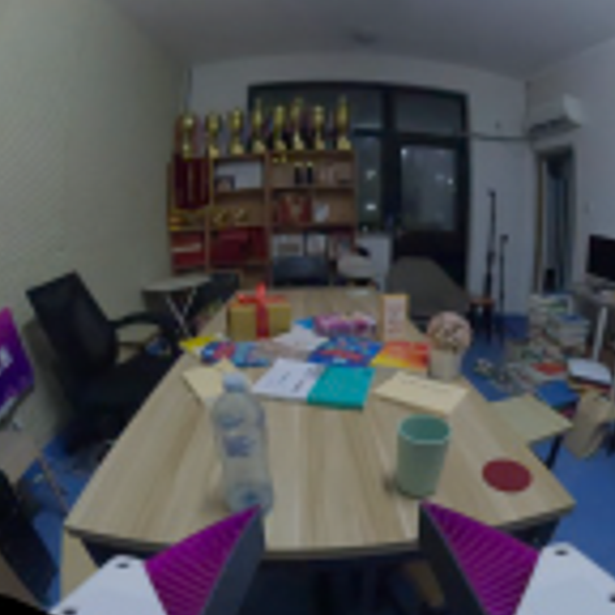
The point at (44, 506) sits 1.25 meters from the camera.
Depth-wise, of the point at (155, 553) and the point at (177, 207), the nearer is the point at (155, 553).
The estimated distance from the point at (155, 553) to the point at (164, 561) is 0.49 meters.
The Euclidean distance from the point at (177, 207) to the point at (44, 506) measures 2.99 meters.
From the viewpoint of this photo, the point at (535, 527) is 0.45 meters away.
By my estimate, the point at (595, 228) is 2.49 meters from the camera.
Looking at the point at (164, 561) and the point at (202, 121), the one further back is the point at (202, 121).
